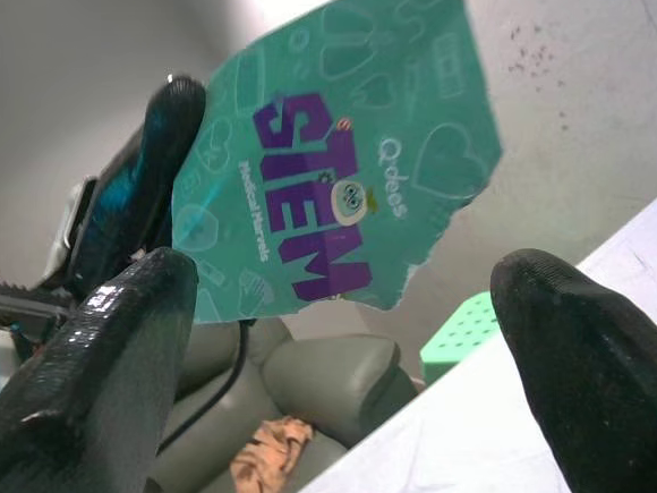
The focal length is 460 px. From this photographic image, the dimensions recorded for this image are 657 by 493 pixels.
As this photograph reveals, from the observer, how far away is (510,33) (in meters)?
0.812

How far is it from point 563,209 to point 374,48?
880mm

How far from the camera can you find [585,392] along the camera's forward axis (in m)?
0.071

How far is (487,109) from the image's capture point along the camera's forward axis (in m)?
0.096

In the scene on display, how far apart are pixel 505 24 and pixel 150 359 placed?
0.915m

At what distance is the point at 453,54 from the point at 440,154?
0.069ft

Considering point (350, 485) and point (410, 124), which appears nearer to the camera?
point (410, 124)

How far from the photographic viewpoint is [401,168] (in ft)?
0.355

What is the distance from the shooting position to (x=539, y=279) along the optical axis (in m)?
0.086

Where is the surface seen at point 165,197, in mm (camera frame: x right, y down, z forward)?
(-49, -15, 137)

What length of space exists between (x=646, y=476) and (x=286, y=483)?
1.074 meters

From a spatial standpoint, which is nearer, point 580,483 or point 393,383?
point 580,483

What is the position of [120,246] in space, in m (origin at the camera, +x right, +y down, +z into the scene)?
(-0.065, 0.000, 0.142)

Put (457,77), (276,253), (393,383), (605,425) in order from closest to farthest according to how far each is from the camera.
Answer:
(605,425), (457,77), (276,253), (393,383)

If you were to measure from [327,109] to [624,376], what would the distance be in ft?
0.263

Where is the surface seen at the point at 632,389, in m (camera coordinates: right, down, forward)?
(0.041, 0.019, 0.062)

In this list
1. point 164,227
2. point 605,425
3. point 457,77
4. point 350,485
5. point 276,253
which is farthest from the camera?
point 350,485

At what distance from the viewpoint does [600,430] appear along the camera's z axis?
0.069 meters

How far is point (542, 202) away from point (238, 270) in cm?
88.9

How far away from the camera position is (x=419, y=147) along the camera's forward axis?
105mm

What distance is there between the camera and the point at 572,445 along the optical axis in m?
0.076

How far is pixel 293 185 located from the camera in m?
0.114

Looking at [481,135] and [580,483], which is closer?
[580,483]
